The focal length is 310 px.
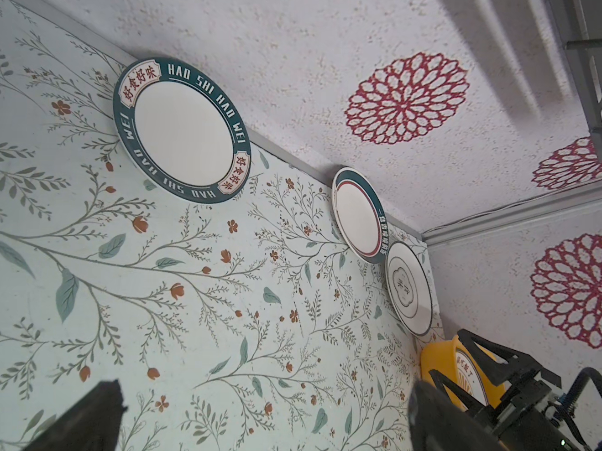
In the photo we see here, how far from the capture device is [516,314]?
74.0 centimetres

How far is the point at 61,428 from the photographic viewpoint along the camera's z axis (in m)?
0.07

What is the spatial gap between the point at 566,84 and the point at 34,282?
66.9cm

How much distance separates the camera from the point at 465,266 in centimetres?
83.8

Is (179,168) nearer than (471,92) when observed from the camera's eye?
Yes

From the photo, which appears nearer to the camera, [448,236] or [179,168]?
[179,168]

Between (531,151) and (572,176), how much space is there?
0.15 meters

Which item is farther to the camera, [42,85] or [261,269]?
[261,269]

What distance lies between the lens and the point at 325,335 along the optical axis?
17.83 inches

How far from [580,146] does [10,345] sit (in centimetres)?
82.7

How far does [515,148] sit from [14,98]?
0.72 m

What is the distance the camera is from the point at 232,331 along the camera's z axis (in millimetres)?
341

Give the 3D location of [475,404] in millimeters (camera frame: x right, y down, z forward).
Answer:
(238, 232, 457)

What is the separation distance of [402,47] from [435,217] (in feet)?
1.69

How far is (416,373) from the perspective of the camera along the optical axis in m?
0.61

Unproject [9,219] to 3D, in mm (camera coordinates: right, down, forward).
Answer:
(-233, -4, 217)

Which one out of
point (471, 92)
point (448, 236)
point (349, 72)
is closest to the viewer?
point (349, 72)

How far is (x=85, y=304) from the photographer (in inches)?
9.49

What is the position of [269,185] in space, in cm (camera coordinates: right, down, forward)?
(-5.0, -5.6, 45.8)

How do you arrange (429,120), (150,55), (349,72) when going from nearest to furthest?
1. (150,55)
2. (349,72)
3. (429,120)

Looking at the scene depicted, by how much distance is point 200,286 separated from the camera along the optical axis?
326mm

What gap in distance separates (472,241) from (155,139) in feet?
2.61

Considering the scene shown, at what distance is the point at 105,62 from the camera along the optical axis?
1.033 ft
